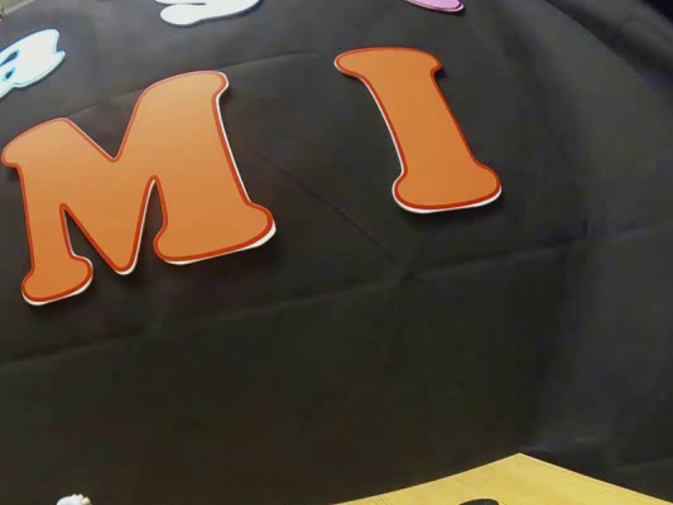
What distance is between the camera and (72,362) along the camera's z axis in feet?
1.436

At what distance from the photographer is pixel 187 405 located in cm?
44.4

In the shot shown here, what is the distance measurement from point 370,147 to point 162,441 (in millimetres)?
518

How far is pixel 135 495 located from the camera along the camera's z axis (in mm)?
407

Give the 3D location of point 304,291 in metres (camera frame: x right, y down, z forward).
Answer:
(-0.038, 0.052, 0.483)

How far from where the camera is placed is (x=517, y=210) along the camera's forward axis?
52.5cm

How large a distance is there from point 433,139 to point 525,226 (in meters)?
0.177

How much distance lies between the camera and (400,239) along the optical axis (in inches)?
19.80

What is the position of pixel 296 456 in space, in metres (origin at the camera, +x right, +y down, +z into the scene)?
(-0.039, 0.286, 0.445)

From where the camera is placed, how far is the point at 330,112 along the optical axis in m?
0.527

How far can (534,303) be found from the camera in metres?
0.506

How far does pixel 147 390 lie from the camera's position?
442 millimetres

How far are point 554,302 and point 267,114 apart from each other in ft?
1.571

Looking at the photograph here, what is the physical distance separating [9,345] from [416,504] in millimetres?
618

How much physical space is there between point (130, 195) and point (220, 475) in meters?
0.440

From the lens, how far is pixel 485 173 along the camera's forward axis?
52.6 centimetres

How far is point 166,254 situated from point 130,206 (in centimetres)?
9.1

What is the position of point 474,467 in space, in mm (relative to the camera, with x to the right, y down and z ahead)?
(214, 309, 463)
